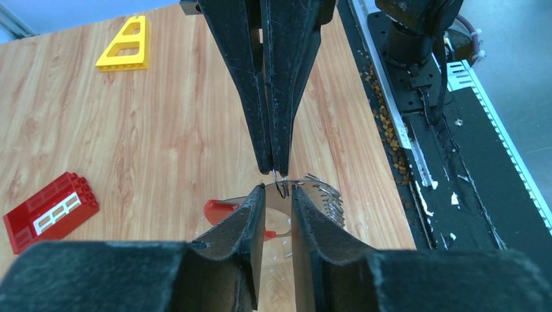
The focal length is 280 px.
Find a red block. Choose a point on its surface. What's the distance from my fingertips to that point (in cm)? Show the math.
Where the fingertips would meet: pixel (278, 191), depth: about 14.9 cm
Red block: pixel (62, 206), depth: about 40.2 cm
Forward = object depth - fingertip depth = 40.2 - 14.9 = 25.3 cm
Right of the fingertips: about -31.5 cm
Down from the fingertips: about 5.2 cm
Total distance = sqrt(forward^2 + right^2 + down^2) = sqrt(25.3^2 + (-31.5)^2 + 5.2^2) = 40.7 cm
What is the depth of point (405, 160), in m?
0.367
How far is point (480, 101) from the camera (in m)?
0.377
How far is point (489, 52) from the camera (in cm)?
40.9
